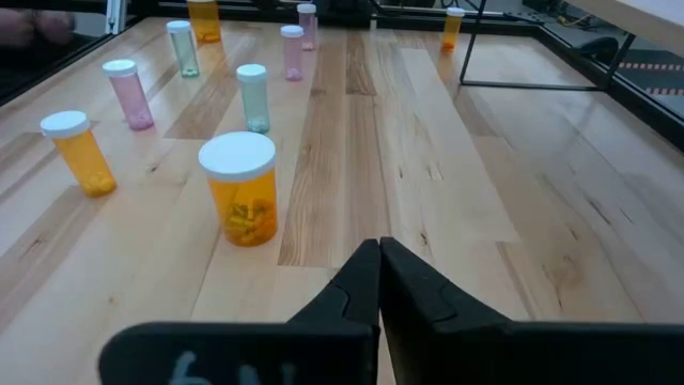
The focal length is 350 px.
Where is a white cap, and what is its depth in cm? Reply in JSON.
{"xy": [238, 154], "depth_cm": 20.6}
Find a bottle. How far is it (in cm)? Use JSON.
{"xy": [250, 71], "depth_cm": 31.1}
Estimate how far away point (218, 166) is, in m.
0.197
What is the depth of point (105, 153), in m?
0.310
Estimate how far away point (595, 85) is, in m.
0.496
